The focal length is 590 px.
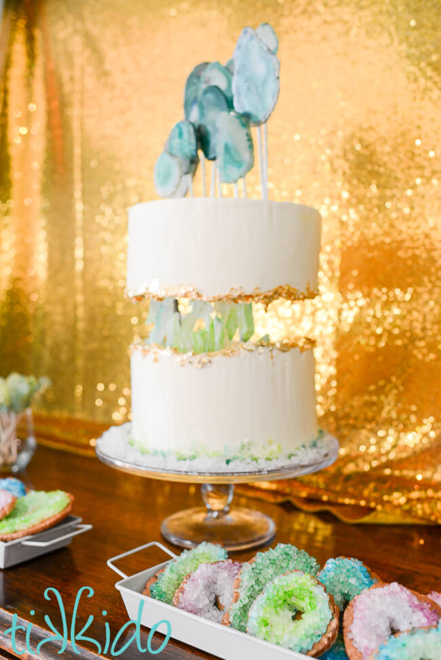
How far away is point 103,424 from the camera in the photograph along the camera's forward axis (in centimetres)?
152

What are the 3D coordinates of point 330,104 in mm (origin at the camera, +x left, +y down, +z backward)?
(-217, -445, -1158)

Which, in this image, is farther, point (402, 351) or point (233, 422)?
point (402, 351)

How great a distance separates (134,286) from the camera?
872 millimetres

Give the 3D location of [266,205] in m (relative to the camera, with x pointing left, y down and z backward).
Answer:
(-0.06, -0.17, -0.81)

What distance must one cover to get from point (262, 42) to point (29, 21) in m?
1.13

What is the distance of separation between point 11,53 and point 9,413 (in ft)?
3.45

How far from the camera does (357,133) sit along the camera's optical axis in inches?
44.4

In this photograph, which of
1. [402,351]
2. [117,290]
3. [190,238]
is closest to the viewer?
[190,238]

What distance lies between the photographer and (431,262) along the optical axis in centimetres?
106

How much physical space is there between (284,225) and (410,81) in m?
0.46

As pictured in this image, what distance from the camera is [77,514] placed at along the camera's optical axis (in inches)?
41.9

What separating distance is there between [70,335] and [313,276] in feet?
3.02

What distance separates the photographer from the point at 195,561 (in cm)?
67

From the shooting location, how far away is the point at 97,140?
1.53m

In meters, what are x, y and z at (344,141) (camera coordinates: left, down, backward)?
(-0.24, -0.37, -1.14)

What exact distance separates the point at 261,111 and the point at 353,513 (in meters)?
0.72

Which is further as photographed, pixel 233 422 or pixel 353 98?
pixel 353 98

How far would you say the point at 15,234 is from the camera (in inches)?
67.4

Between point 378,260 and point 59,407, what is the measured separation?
97 centimetres

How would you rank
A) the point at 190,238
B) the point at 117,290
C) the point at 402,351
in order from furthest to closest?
the point at 117,290 → the point at 402,351 → the point at 190,238

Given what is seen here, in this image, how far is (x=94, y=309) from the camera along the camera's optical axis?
5.08ft
